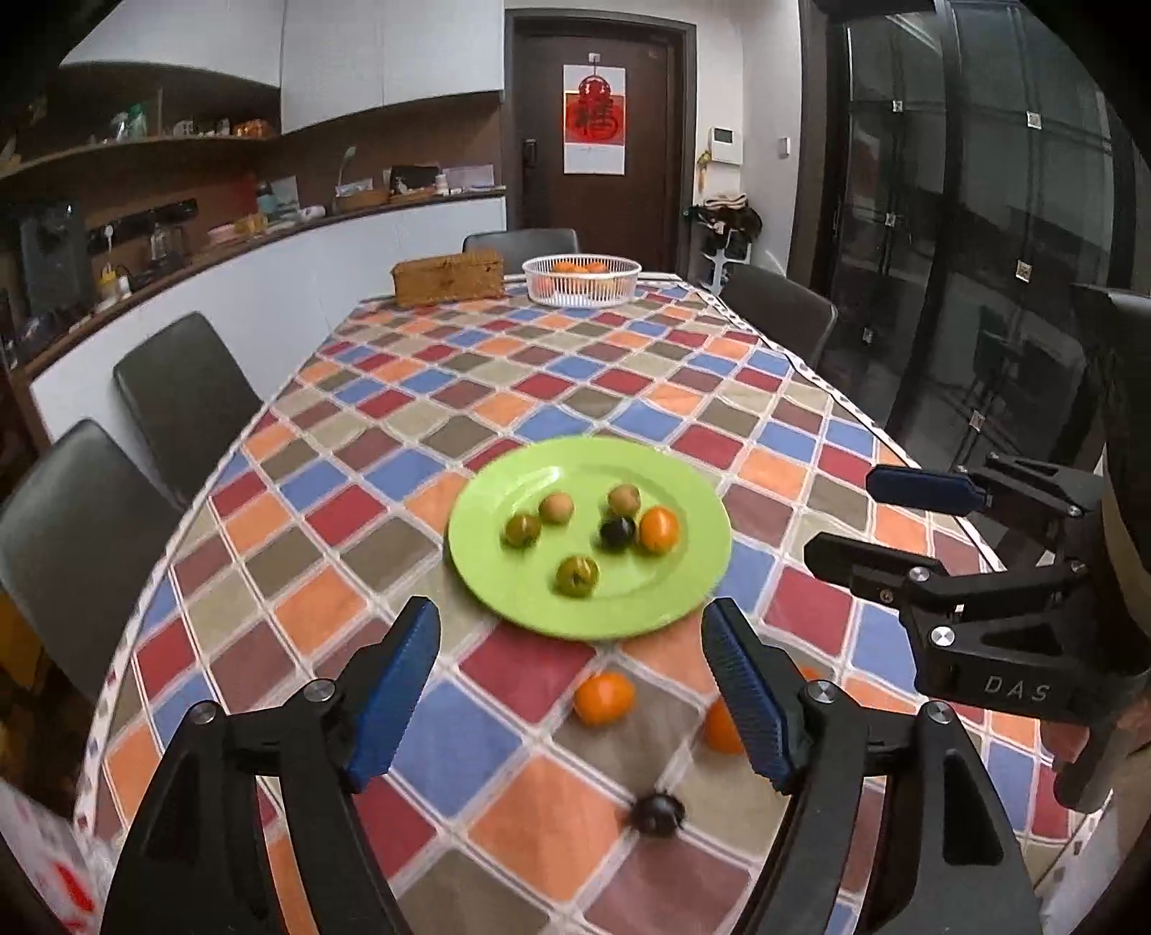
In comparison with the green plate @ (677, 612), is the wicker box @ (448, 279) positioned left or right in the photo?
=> left
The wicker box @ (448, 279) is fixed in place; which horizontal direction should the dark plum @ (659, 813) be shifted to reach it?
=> left
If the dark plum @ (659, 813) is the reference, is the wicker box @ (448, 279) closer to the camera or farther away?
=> farther
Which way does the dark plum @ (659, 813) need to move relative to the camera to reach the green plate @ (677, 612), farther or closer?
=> farther
